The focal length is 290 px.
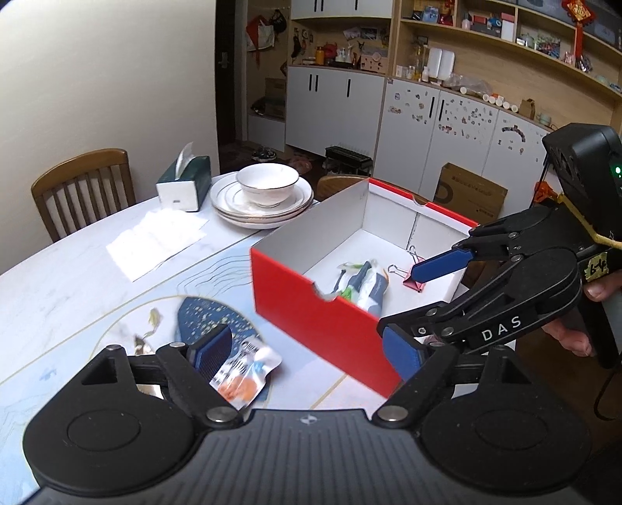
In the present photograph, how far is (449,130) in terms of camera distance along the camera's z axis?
160.8cm

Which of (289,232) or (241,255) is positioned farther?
(241,255)

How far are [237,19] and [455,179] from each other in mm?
2717

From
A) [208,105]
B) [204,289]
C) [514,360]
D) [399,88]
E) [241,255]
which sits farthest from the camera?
[399,88]

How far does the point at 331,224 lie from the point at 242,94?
300.0 cm

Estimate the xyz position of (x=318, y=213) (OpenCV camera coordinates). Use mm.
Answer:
(14, -64, 414)

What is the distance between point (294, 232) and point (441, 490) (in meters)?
0.36

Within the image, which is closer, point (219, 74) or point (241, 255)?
point (241, 255)

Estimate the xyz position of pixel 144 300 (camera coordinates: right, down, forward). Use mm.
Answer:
(-245, 62, 385)

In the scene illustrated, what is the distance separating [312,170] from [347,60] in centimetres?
109.1

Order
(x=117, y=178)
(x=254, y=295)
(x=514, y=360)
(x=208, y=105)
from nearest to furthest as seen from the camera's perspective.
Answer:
(x=514, y=360)
(x=254, y=295)
(x=117, y=178)
(x=208, y=105)

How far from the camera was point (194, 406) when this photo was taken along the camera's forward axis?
6.1 cm

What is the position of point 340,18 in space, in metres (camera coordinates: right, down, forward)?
(0.256, -1.907, 1.706)

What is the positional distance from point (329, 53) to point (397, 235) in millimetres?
2432

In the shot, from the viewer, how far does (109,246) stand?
0.47 m

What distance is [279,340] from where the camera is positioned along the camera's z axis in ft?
1.16

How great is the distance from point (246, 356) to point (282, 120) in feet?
9.00

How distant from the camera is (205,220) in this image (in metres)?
0.56

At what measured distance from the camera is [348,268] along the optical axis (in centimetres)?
41.7

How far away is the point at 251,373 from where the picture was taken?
0.963ft

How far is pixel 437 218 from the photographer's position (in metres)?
0.44

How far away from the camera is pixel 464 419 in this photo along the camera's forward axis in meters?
0.05

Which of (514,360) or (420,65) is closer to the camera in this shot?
(514,360)
